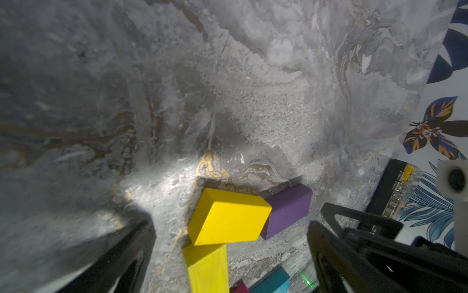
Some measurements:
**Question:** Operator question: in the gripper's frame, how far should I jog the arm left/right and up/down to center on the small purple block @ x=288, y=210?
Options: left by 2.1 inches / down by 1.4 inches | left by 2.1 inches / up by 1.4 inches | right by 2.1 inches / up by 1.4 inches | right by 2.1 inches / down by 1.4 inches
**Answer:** right by 2.1 inches / down by 1.4 inches

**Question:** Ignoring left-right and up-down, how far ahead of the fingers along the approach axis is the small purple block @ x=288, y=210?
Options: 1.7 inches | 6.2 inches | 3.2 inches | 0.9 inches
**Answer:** 1.7 inches

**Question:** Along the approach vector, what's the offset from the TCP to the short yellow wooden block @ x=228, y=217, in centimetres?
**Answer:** 1.4 centimetres

